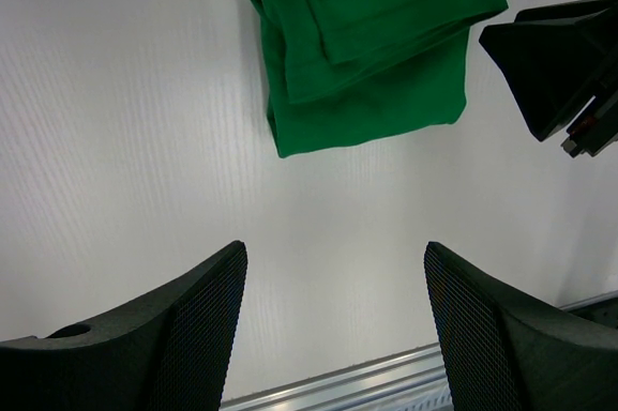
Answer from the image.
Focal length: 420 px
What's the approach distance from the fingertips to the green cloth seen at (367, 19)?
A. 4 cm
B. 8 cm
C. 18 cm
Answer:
C
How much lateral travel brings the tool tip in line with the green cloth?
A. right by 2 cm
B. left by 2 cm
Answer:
A
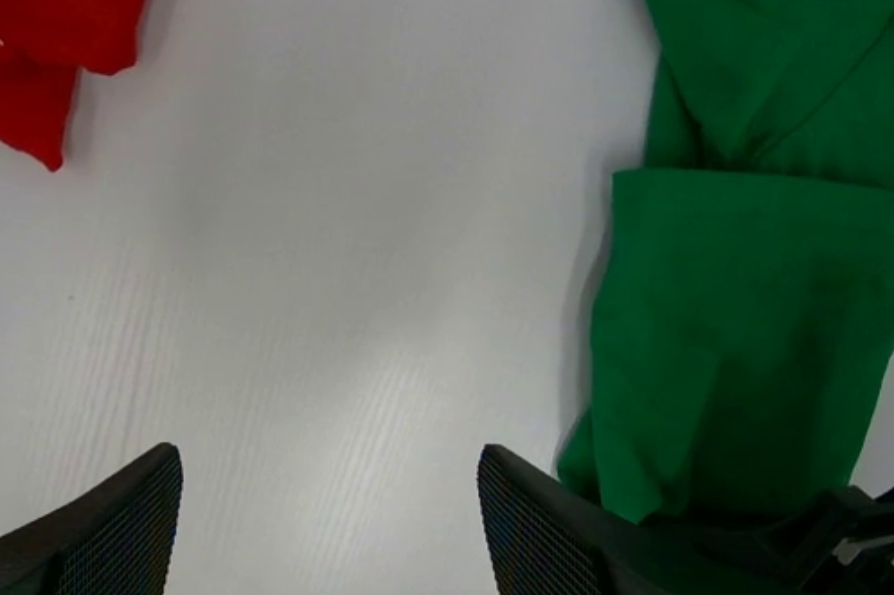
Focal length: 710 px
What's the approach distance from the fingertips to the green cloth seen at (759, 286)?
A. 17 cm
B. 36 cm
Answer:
A
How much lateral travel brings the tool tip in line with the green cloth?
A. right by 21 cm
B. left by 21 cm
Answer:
A
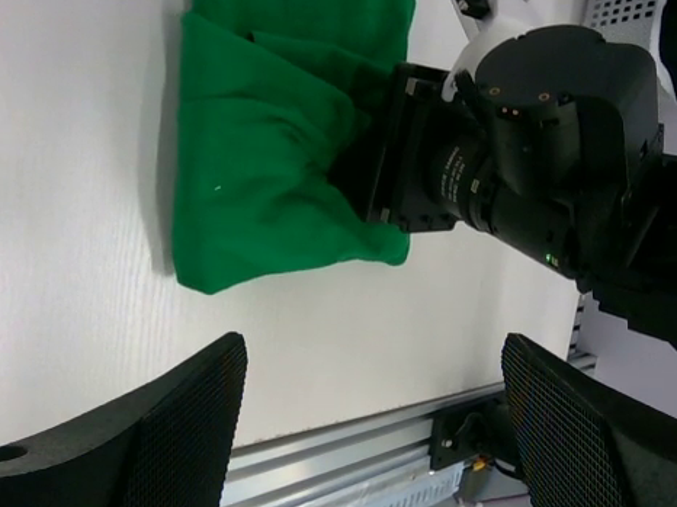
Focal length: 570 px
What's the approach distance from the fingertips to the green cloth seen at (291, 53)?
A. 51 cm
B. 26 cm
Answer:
B
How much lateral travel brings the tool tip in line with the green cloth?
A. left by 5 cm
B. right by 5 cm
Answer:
A
